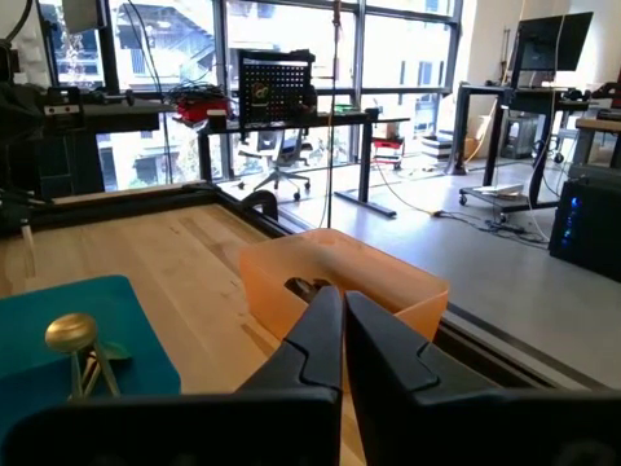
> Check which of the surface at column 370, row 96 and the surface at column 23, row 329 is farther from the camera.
The surface at column 370, row 96.
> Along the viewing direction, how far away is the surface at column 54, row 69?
277 cm.
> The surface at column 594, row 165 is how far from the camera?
286 cm.
